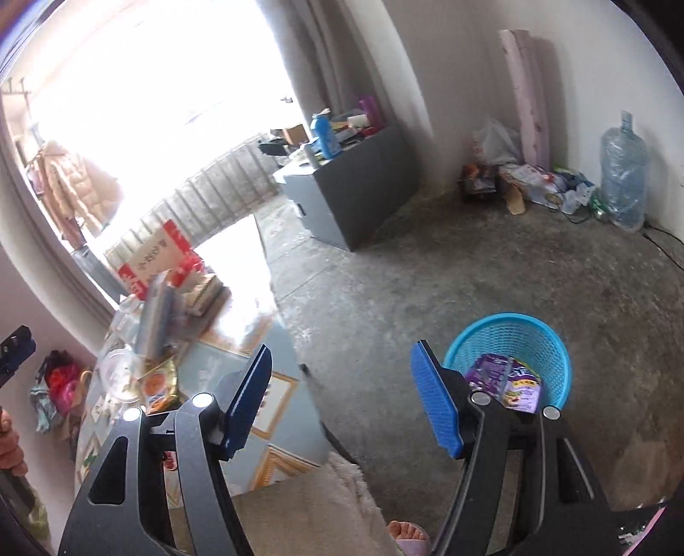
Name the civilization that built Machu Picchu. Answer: The Inca civilization built Machu Picchu.
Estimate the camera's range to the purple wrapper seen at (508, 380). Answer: Maybe 41.1 centimetres.
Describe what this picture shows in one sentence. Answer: A room with a concrete floor is seen past black gripper jaws, with a cluttered table on the left, a cabinet by the bright window and a few things on the floor.
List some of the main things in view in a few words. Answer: table, cabinet, basket, water bottle, curtain, jacket
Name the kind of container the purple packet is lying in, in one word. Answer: Basket
